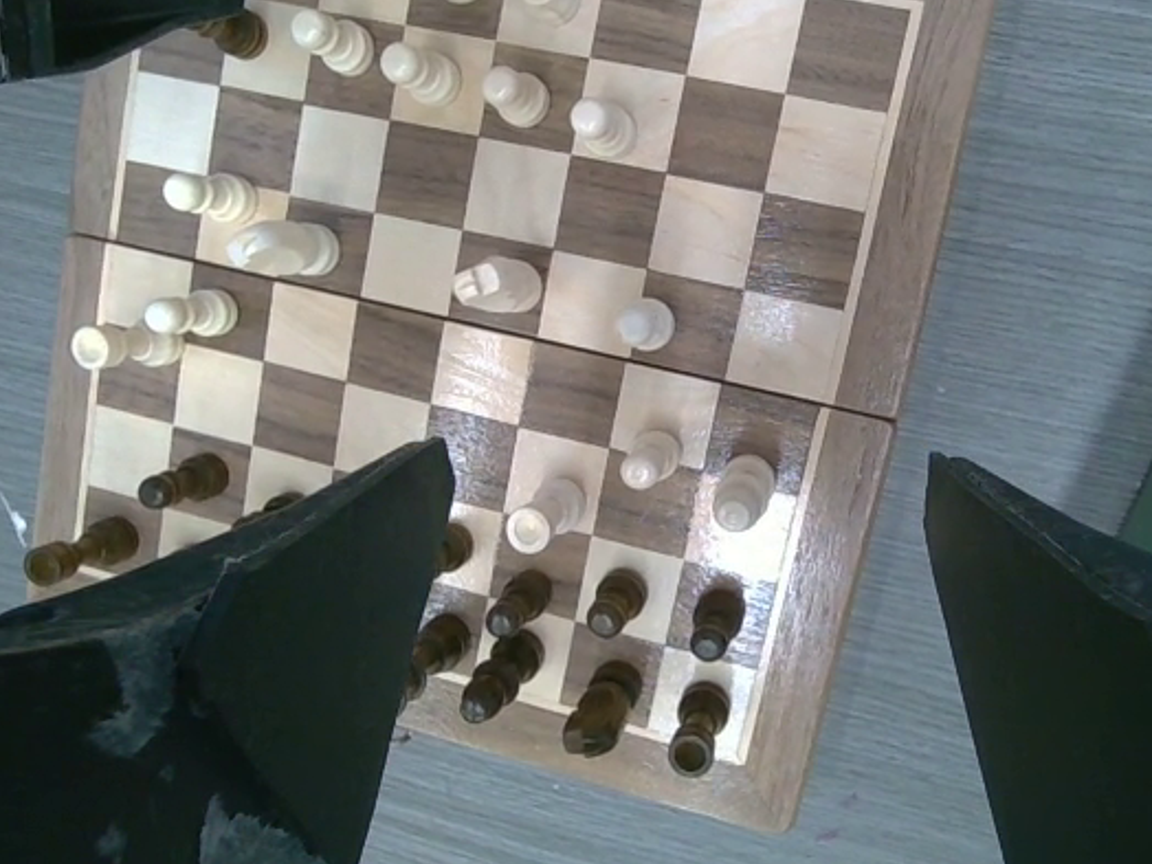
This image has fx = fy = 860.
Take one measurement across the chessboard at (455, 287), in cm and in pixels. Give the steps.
Real size ≈ 28.4 cm
Edges: (73, 201), (903, 389)
Size in the image = √((903 − 73)² + (389 − 201)²) = 851 px
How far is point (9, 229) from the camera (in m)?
0.33
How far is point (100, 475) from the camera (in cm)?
30.1
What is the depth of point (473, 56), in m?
0.27
